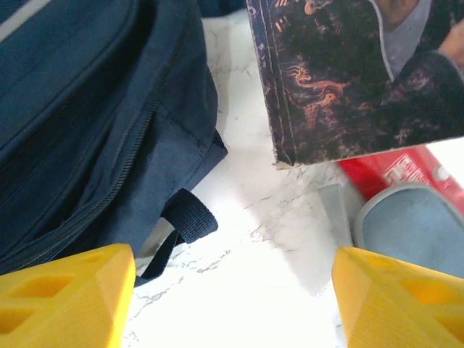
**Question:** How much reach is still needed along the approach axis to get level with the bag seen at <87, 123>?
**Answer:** 8.6 centimetres from the fingertips.

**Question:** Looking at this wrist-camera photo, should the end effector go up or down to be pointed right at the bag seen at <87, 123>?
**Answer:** Up in the wrist-cam view.

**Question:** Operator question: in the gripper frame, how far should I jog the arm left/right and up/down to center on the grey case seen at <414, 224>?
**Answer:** You'd move 13.1 centimetres to the right and 6.1 centimetres down.

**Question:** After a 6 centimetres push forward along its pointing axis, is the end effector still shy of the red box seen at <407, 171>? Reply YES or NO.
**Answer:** YES

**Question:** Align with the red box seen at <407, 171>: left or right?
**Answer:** Right!

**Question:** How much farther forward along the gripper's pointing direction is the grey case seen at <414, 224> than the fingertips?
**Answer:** Roughly 9.4 centimetres ahead of the tips.

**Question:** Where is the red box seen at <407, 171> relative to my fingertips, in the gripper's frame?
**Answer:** In the end effector's own frame, reaching the red box seen at <407, 171> takes a move of 15.0 centimetres to the right, 4.7 centimetres down and 14.9 centimetres forward.

